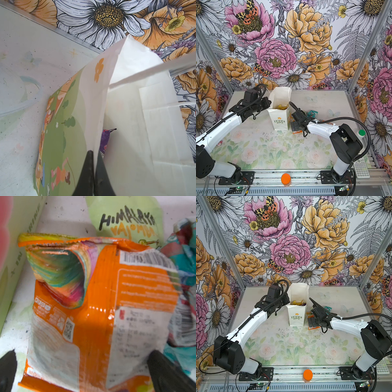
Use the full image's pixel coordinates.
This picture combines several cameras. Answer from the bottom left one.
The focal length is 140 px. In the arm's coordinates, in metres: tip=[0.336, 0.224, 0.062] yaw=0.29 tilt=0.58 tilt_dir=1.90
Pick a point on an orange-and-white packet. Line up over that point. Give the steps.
Orange-and-white packet: pixel (102, 310)
Where the gripper would land: (81, 358)
Gap right in the picture ≈ 0.012 m
Gap up in the picture ≈ 0.033 m
Picture right, in the arm's axes = (cos(yaw), sin(yaw)) = (cos(0.29), sin(0.29)) = (0.958, 0.286)
Picture up, in the arm's axes = (-sin(yaw), cos(yaw)) = (-0.286, 0.958)
Move = gap right × picture right + gap up × picture up = 0.012 × (0.958, 0.286) + 0.033 × (-0.286, 0.958) = (0.002, 0.035) m
New position = tip + move = (0.336, 0.224) + (0.002, 0.035) = (0.338, 0.259) m
Distance to move = √(0.002² + 0.035²) = 0.035 m
Lined up before the move (within 0.02 m)? 0.035 ≥ 0.02, so no
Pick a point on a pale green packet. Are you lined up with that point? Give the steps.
Pale green packet: pixel (123, 214)
Where the gripper would land: (81, 358)
Gap right in the picture ≈ 0.041 m
Gap up in the picture ≈ 0.115 m
Picture right, in the arm's axes = (cos(yaw), sin(yaw)) = (cos(0.29), sin(0.29)) = (0.958, 0.286)
Picture up, in the arm's axes = (-sin(yaw), cos(yaw)) = (-0.286, 0.958)
Move = gap right × picture right + gap up × picture up = 0.041 × (0.958, 0.286) + 0.115 × (-0.286, 0.958) = (0.006, 0.122) m
New position = tip + move = (0.336, 0.224) + (0.006, 0.122) = (0.342, 0.346) m
Distance to move = √(0.006² + 0.122²) = 0.122 m
Lined up (within 0.02 m)? 0.122 ≥ 0.02, so no
